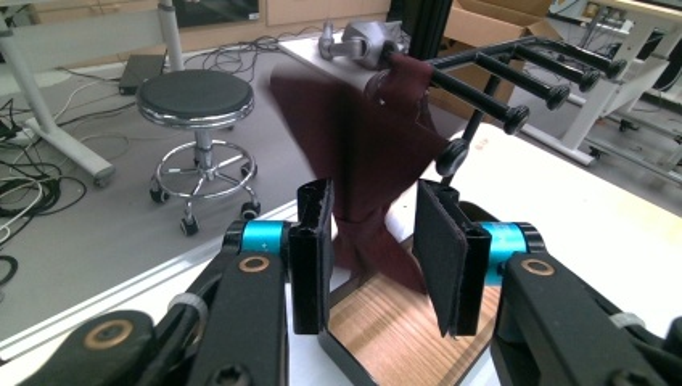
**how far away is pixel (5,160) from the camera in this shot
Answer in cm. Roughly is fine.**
~128 cm

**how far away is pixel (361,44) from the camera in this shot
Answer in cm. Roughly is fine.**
~209 cm

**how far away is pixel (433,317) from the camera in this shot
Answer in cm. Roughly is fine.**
~27 cm

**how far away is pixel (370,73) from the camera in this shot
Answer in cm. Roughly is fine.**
~219 cm

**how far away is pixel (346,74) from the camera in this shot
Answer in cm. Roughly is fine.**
~213 cm

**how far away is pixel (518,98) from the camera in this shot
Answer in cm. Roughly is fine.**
~226 cm

